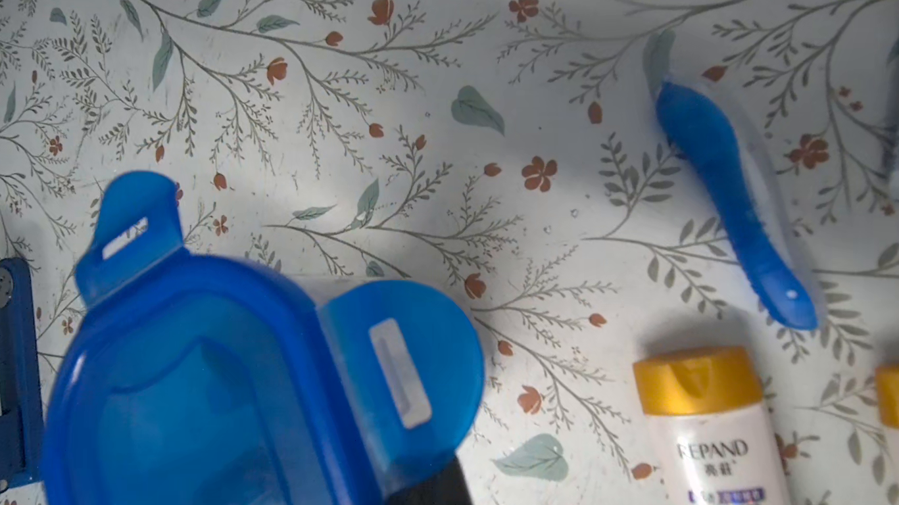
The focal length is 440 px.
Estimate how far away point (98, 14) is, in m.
0.33
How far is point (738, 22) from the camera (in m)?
0.20
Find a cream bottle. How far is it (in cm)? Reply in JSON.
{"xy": [700, 392], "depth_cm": 16.7}
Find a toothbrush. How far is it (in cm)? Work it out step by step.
Location: (740, 181)
Endpoints: (719, 215), (775, 184)
Size in the image = sqrt((775 - 719)^2 + (215 - 184)^2) = 64 px
Actual size: about 2.5 cm
Depth = focal length * actual size / size in the image = 440 * 2.5 / 64 = 17.2 cm
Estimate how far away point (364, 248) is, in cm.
24.5
